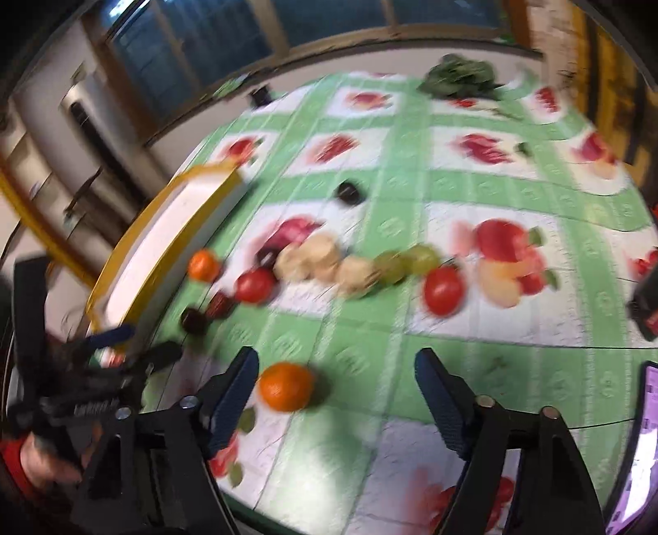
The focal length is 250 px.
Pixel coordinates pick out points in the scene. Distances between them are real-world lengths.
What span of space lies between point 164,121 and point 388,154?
2.079 meters

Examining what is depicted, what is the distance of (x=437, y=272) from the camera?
6.09 inches

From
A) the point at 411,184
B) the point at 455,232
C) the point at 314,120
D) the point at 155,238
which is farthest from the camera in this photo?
the point at 314,120

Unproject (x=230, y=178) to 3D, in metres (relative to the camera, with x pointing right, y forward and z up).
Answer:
(-0.139, 0.293, 0.138)

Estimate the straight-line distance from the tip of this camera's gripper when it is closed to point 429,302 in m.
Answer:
0.068

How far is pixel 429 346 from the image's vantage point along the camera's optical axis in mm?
157

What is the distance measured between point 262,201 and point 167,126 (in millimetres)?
1815

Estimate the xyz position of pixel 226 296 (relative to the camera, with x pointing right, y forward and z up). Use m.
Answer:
(-0.098, 0.214, -0.012)

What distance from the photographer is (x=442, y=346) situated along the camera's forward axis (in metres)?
0.153

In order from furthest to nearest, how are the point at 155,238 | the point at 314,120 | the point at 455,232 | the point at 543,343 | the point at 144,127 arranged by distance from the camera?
the point at 144,127 → the point at 314,120 → the point at 155,238 → the point at 455,232 → the point at 543,343

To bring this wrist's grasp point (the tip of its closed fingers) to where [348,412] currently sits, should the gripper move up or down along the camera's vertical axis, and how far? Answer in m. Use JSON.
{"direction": "down", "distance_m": 0.046}

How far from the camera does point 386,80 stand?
451mm

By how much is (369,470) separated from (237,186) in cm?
34.6

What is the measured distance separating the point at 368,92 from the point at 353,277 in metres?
0.488

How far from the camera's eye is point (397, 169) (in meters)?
0.269

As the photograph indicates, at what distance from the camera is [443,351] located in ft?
0.497

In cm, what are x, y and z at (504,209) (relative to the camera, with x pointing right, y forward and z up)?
(16.2, 19.7, 7.1)

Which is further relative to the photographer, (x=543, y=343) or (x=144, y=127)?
(x=144, y=127)

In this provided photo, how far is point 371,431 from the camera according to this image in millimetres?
136

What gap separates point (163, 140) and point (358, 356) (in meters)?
2.130

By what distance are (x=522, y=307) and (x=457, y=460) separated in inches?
4.51

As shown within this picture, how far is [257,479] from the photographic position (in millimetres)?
132

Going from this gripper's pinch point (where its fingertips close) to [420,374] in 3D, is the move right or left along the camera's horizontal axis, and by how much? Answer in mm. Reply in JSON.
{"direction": "right", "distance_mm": 37}

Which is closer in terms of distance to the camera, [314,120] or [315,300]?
[315,300]

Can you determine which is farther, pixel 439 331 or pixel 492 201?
pixel 492 201

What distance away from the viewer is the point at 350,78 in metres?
0.459

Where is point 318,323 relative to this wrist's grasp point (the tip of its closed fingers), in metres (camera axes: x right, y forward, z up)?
(-0.014, 0.061, 0.006)
